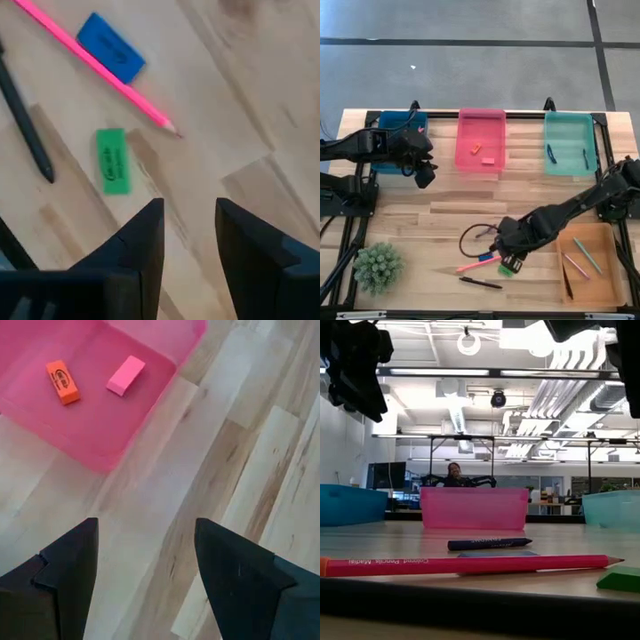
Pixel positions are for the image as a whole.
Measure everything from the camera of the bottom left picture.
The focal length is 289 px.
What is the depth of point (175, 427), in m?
0.323
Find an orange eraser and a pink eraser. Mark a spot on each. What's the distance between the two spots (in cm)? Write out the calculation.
Orange eraser: pixel (64, 381), depth ≈ 31.4 cm
Pink eraser: pixel (123, 374), depth ≈ 32.5 cm
Difference across the image ≈ 6.6 cm
Depth difference = 32.5 − 31.4 = 1.1 cm
Total distance = √(difference across the image² + depth difference²) = √(6.6² + 1.1²) = 6.7 cm
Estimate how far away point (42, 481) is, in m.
0.289
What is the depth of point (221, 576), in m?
0.084
